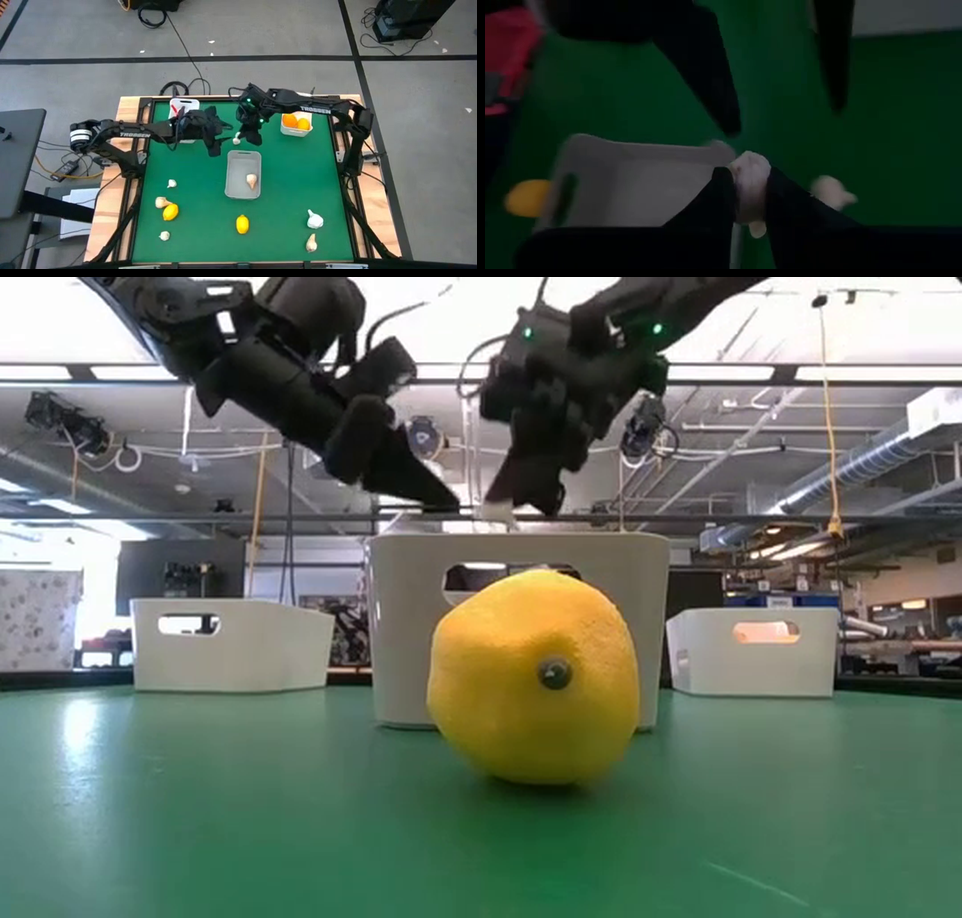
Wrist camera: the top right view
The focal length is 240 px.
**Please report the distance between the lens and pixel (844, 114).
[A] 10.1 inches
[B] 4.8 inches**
[A]

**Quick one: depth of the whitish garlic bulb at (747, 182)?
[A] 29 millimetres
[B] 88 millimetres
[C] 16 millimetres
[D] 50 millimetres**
[B]

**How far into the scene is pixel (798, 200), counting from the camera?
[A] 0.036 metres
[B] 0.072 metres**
[B]

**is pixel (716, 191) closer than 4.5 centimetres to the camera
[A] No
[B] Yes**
[A]

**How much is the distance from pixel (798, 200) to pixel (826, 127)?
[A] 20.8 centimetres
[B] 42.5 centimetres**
[A]

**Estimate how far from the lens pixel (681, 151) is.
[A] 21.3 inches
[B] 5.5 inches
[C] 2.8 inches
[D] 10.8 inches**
[D]

